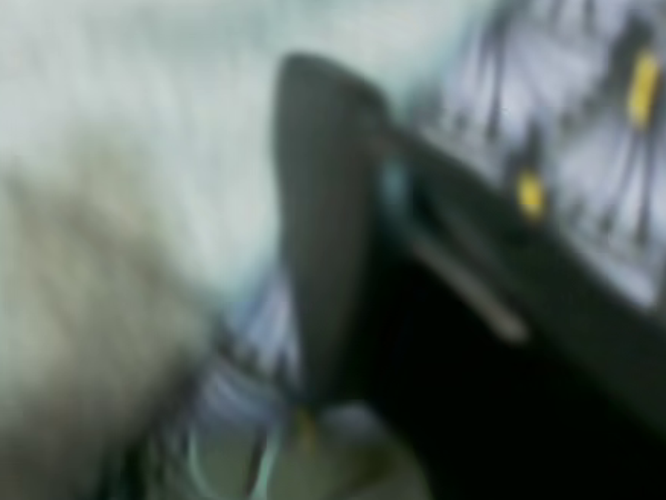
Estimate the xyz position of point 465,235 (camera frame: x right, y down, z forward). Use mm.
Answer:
(12, -2, 83)

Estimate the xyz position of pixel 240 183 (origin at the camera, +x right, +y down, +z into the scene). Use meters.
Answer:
(-0.017, -0.012, 0.147)

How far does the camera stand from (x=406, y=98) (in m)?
0.149

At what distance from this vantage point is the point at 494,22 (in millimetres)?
151

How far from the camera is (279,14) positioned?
0.150 metres

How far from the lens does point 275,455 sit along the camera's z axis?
0.148 metres

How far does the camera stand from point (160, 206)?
14.7 centimetres

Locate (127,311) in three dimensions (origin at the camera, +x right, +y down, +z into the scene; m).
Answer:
(-0.036, 0.011, 0.144)

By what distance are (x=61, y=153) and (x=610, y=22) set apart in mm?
97

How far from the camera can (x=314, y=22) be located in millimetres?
150

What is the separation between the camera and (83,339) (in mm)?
143

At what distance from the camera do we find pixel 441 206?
87mm

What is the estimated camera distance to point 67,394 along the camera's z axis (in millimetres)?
143
